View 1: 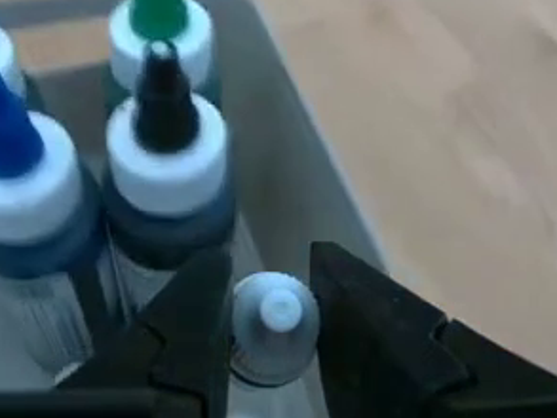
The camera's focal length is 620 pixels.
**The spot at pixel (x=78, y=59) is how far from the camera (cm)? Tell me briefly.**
I'd say 27.5 centimetres.

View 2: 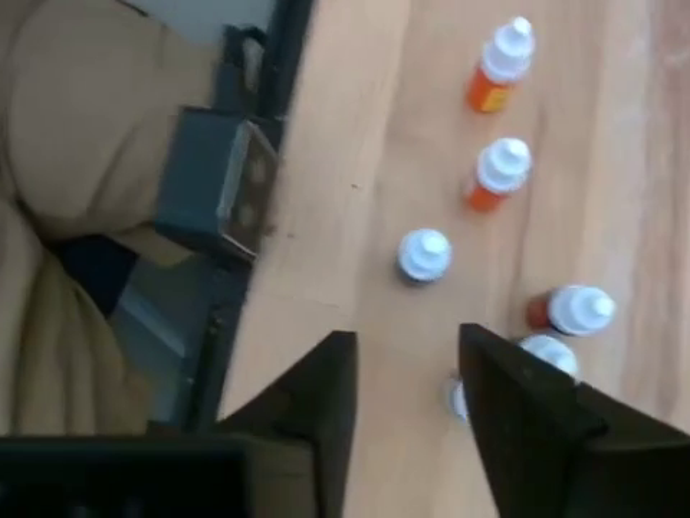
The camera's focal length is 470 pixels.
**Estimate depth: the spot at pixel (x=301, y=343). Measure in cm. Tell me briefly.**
I'd estimate 19.6 centimetres.

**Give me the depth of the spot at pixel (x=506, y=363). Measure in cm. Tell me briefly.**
I'd say 7.9 centimetres.

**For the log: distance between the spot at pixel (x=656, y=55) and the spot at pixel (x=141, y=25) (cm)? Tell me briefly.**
Straight line: 24.8 centimetres.

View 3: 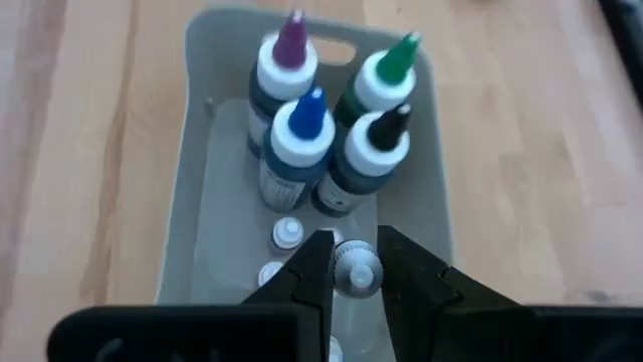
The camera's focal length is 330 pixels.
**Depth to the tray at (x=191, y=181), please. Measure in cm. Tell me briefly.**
19.0 centimetres, roughly.

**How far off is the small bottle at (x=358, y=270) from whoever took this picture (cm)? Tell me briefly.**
About 8.6 centimetres.

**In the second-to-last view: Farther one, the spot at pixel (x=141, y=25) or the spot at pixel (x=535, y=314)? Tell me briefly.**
Looks like the spot at pixel (x=141, y=25).

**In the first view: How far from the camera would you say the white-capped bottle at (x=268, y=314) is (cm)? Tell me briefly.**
Close to 9.2 centimetres.

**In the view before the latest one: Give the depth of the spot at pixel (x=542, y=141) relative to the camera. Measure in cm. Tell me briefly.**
Maybe 20.8 centimetres.

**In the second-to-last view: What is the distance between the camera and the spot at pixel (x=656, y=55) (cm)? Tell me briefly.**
About 21.4 centimetres from the camera.

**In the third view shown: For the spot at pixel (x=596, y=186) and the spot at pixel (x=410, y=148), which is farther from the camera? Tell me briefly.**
I think the spot at pixel (x=596, y=186).

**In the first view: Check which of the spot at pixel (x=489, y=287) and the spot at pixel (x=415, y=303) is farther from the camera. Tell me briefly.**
Probably the spot at pixel (x=489, y=287).

